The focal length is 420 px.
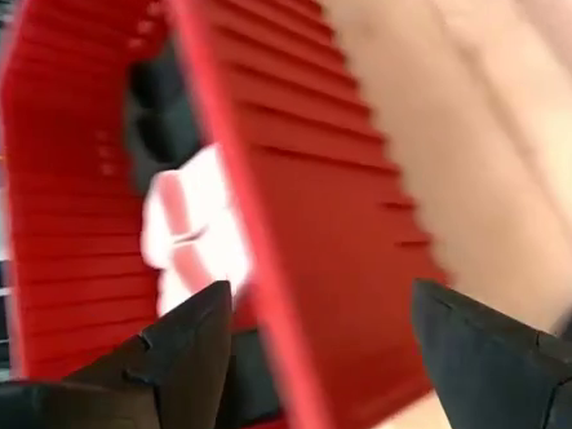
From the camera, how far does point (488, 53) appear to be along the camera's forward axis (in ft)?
1.02

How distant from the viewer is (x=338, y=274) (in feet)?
0.74

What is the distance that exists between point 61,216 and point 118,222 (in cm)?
7.8

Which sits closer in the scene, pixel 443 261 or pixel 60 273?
pixel 443 261

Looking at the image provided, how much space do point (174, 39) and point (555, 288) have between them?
53.0cm

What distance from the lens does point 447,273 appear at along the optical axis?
0.33 meters

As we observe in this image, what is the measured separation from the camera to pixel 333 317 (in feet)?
0.68

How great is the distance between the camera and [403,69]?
14.11 inches

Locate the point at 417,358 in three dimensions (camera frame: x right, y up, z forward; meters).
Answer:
(0.079, -0.086, 0.249)

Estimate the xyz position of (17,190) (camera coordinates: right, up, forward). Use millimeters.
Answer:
(-347, 31, 532)

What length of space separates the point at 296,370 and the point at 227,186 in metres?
0.09

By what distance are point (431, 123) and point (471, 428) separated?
0.976ft

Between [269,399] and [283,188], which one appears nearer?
[283,188]

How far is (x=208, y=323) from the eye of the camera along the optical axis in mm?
82

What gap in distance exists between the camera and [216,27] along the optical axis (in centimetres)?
24.8

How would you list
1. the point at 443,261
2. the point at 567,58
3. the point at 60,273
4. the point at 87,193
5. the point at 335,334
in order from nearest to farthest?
the point at 335,334 < the point at 567,58 < the point at 443,261 < the point at 60,273 < the point at 87,193

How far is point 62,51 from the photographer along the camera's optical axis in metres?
0.56

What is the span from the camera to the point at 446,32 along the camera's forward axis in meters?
0.33

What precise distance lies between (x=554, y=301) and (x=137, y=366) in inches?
11.64

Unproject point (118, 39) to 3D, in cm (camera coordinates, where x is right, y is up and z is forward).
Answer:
(-23.0, 24.0, 57.0)

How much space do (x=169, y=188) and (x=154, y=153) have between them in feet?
0.20

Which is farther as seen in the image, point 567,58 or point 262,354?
point 262,354

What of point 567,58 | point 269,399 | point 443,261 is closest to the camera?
point 567,58
